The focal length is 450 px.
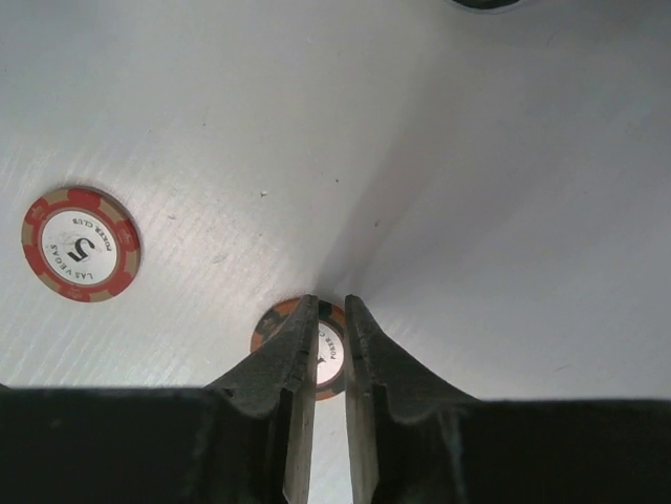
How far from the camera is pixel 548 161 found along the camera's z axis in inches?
5.38

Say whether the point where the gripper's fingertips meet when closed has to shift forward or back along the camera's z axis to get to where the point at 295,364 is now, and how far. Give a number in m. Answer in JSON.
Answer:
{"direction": "back", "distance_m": 0.061}

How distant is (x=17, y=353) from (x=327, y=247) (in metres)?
0.126

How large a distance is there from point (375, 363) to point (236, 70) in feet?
0.314

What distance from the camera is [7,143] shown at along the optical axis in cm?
14.4

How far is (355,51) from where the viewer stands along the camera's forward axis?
13.0cm

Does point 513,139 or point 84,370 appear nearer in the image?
point 513,139

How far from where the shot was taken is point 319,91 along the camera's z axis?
5.29 inches

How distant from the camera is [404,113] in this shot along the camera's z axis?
135 mm

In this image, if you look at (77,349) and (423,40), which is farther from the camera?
(77,349)

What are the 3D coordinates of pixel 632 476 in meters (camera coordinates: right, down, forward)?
(0.020, 0.015, 0.030)

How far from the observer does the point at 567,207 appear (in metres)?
0.141

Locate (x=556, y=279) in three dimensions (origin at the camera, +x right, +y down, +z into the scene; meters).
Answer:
(0.073, 0.009, 0.148)

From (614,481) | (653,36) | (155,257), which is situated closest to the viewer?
(614,481)

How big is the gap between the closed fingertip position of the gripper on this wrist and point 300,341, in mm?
50

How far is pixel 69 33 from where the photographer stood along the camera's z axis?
0.133 m

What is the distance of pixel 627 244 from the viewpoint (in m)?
0.143

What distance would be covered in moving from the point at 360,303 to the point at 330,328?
3.0cm

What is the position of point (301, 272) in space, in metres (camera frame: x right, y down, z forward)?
(-0.012, 0.007, 0.152)

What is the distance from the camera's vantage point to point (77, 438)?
31mm

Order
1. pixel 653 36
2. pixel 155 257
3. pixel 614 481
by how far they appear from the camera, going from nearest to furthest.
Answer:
pixel 614 481, pixel 653 36, pixel 155 257

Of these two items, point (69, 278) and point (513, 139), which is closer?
point (513, 139)

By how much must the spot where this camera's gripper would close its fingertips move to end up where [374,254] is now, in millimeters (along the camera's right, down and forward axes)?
(14, -16, 0)

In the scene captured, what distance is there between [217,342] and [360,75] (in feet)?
0.336

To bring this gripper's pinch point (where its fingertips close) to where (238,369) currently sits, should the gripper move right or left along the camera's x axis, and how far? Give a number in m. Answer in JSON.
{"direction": "left", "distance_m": 0.017}

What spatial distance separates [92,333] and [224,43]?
112mm

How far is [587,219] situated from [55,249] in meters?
0.175
